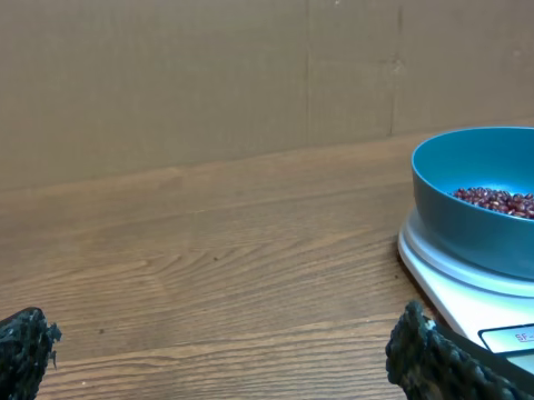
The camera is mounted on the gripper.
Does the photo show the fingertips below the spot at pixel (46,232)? Yes.
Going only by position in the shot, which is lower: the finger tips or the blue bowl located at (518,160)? The finger tips.
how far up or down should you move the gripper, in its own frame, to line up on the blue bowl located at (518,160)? 43 mm down.
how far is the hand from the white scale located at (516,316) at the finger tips 268 mm.
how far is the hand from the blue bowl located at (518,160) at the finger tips 379 mm.
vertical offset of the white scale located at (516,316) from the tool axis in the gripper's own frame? 115 mm down.
